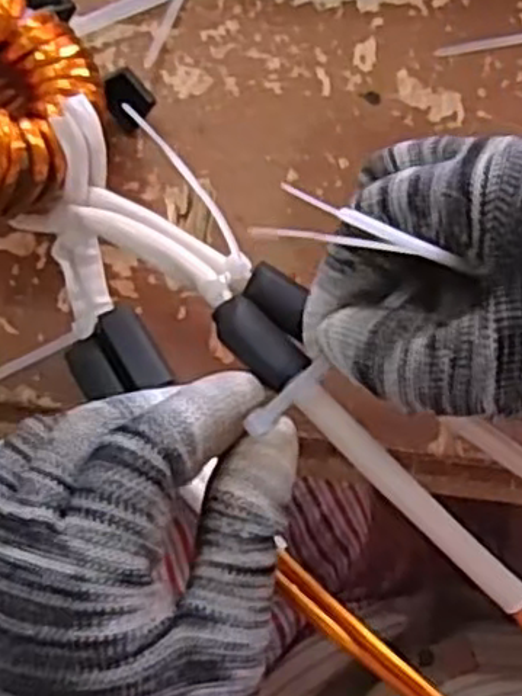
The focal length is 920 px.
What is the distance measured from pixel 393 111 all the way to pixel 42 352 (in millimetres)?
161

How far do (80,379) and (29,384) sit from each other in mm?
24

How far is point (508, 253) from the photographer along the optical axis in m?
0.212

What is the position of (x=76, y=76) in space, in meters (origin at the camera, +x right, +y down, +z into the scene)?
(-0.064, -0.096, 0.319)

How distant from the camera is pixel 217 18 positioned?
361mm

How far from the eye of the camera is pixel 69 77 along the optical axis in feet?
1.037

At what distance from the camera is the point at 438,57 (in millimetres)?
355

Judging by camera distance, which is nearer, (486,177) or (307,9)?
(486,177)

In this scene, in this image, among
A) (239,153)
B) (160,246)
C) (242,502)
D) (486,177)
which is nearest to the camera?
(486,177)

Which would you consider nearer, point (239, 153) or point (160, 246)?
point (160, 246)

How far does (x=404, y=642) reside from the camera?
0.450 meters

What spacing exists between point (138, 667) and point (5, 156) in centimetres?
15.7

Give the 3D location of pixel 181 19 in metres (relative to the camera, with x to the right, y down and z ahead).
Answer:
(-0.032, -0.132, 0.361)

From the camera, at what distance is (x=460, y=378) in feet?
0.706

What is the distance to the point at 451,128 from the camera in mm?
350

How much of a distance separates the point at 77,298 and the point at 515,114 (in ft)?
0.595

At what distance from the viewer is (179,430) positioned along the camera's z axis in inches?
9.16

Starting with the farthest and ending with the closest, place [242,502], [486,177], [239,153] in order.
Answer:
[239,153]
[242,502]
[486,177]

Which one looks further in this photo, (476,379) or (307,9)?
(307,9)

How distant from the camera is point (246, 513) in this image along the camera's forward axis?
245mm

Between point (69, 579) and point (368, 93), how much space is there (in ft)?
0.728

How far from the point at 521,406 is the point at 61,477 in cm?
11.2

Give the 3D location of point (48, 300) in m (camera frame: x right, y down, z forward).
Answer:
(-0.078, -0.018, 0.343)
